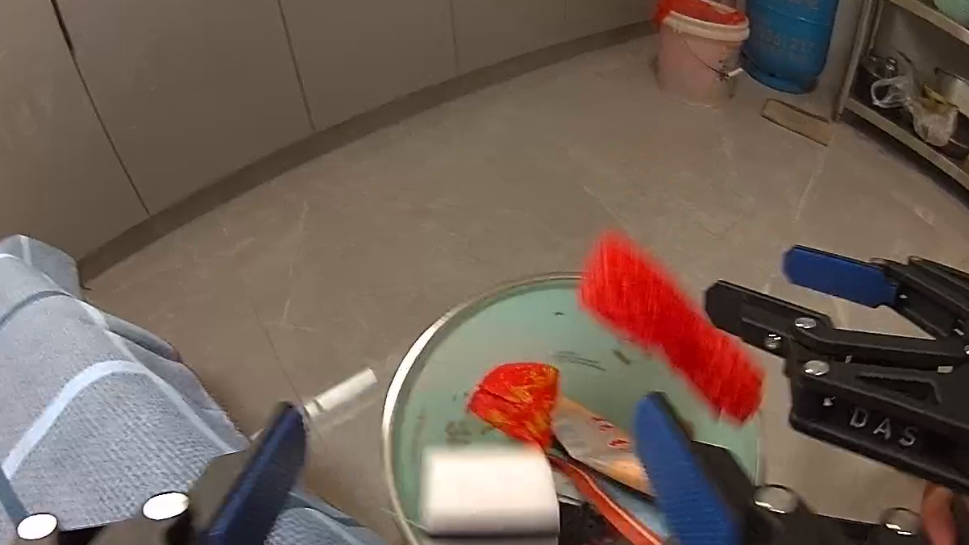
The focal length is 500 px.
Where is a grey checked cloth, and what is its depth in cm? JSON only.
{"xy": [93, 388], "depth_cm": 16.7}
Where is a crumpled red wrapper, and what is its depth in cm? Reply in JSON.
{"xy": [519, 398], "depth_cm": 34.1}
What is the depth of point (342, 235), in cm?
96.6
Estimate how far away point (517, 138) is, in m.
1.152
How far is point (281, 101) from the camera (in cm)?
99.1
